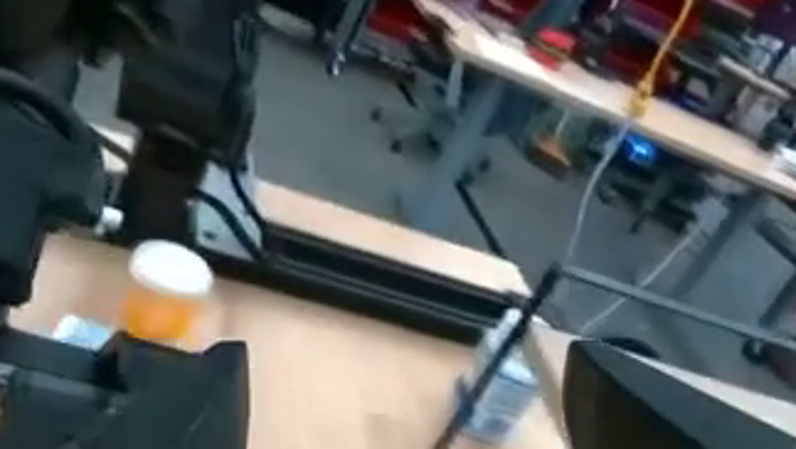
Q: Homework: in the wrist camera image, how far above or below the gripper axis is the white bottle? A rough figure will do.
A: 0.23 meters down
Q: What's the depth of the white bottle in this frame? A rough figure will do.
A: 0.52 meters
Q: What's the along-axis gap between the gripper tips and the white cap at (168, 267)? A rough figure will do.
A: 0.31 meters
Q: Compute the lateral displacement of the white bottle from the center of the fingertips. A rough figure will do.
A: 0.11 meters right
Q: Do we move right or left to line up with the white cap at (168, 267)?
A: Left
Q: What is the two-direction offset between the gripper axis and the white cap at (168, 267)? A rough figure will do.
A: 0.10 meters left, 0.12 meters down
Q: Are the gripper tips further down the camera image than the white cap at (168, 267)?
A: Yes
